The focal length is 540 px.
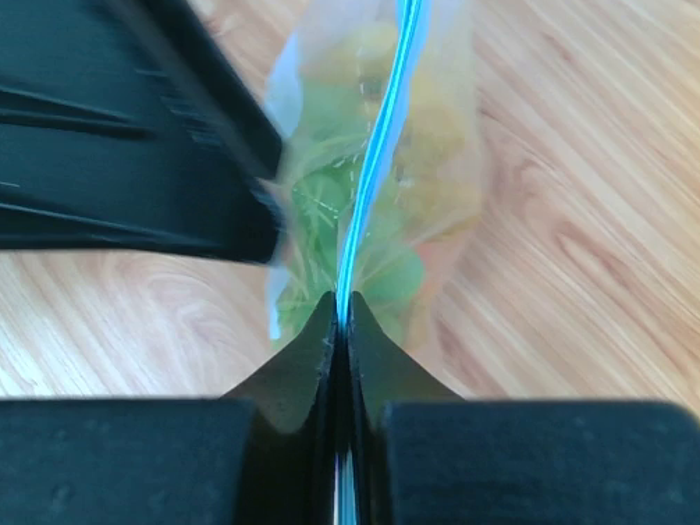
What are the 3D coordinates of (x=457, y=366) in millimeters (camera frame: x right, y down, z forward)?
(57, 55, 288)

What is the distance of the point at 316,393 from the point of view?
8.3 cm

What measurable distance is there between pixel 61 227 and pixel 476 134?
0.259 m

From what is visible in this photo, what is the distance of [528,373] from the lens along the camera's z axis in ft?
0.947

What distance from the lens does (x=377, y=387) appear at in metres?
0.085

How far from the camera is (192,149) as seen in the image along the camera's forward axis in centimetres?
9.2

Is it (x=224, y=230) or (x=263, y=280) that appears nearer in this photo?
(x=224, y=230)

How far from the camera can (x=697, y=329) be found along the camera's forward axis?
296 millimetres

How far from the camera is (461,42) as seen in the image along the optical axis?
32.1 cm

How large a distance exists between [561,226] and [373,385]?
24.9cm

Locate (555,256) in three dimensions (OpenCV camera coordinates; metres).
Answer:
(0.115, -0.003, 0.300)

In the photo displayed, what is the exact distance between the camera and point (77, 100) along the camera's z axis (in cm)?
8.4

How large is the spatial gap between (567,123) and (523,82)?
0.035 metres

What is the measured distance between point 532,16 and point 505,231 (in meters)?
0.140

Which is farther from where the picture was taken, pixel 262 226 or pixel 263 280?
pixel 263 280

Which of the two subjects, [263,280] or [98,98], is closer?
[98,98]

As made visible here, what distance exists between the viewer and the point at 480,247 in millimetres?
299
